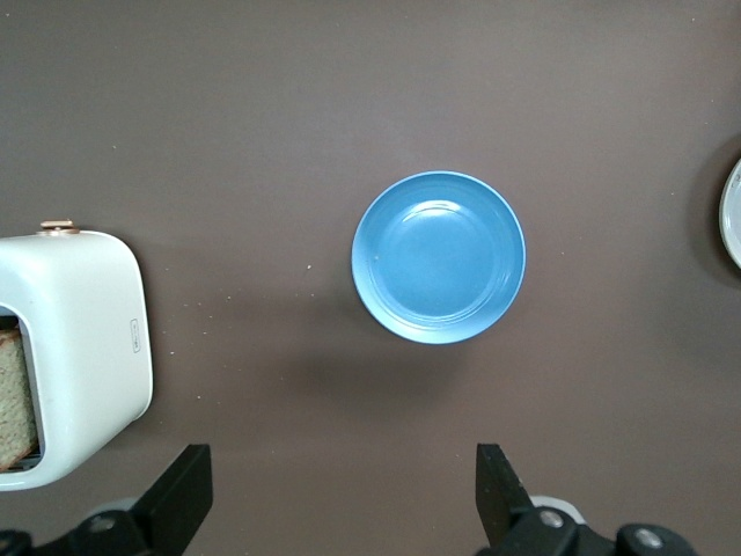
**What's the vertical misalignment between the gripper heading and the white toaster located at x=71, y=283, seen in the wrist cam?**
Up 4.1 cm.

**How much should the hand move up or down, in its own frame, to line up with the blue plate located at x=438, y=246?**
Up 7.3 cm.

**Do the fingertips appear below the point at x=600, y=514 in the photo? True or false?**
False.

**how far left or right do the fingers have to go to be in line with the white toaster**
Left 26.1 cm.

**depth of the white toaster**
39.8 cm.

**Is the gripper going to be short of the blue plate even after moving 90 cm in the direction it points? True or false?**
False.

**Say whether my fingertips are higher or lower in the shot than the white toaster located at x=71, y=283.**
Lower.

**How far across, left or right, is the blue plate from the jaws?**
Right 8.5 cm.

